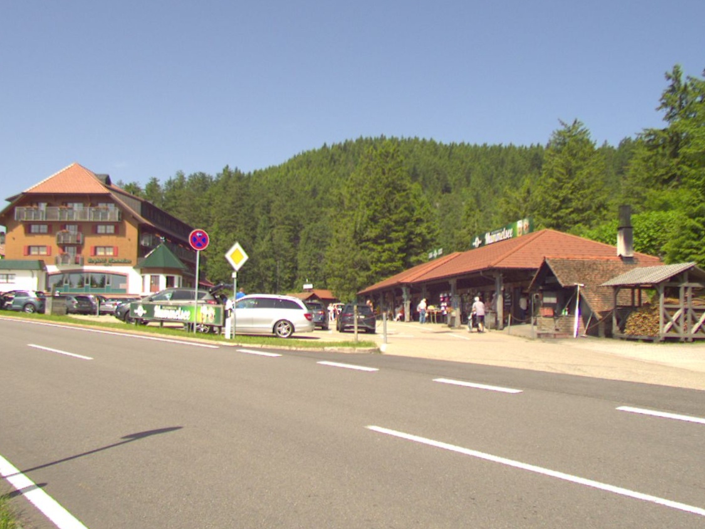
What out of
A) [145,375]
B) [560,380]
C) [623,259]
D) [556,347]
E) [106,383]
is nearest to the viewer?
[106,383]

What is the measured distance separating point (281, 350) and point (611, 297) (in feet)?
61.4

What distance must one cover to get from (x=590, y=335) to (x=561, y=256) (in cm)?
660

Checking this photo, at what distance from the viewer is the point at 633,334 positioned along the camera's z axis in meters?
25.0

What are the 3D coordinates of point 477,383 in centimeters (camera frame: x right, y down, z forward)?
(203, 189, 1030)

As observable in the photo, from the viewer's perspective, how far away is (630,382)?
38.3ft

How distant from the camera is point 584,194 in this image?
70463mm

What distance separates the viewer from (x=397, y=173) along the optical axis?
7528cm

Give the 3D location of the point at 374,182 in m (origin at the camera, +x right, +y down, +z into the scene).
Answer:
(2.65, -9.82, 77.69)

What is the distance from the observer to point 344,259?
244 feet

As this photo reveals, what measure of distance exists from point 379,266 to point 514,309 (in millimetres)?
36799

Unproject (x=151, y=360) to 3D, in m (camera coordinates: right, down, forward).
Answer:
(-4.20, 1.95, 12.83)

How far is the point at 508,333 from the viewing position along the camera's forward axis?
104 ft

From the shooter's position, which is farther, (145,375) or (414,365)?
(414,365)

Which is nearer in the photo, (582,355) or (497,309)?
(582,355)

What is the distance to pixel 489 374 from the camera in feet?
38.5

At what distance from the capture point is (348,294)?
7277 cm

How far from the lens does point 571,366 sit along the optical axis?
49.3 feet

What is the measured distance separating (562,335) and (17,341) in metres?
22.6

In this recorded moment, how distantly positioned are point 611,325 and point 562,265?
382 cm

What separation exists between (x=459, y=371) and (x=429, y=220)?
66.5 meters

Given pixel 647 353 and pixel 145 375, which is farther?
pixel 647 353

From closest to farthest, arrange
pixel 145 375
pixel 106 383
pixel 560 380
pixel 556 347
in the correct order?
pixel 106 383 < pixel 145 375 < pixel 560 380 < pixel 556 347
